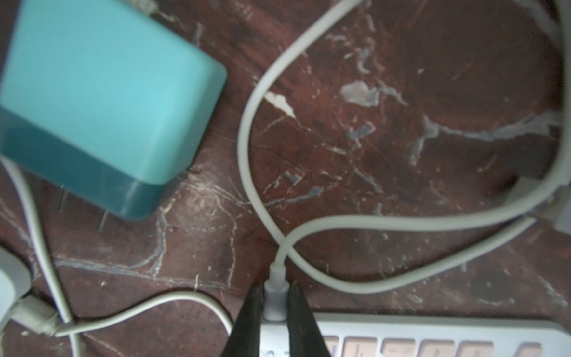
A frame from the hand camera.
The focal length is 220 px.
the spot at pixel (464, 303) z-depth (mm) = 103
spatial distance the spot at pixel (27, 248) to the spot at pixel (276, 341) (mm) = 112
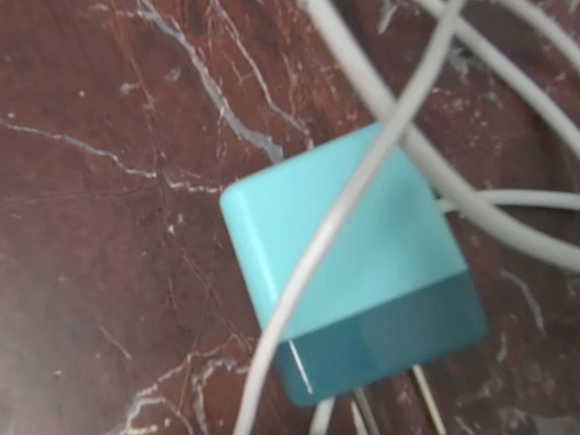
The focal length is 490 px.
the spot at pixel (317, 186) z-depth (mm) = 103
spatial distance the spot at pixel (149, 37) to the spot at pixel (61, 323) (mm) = 72
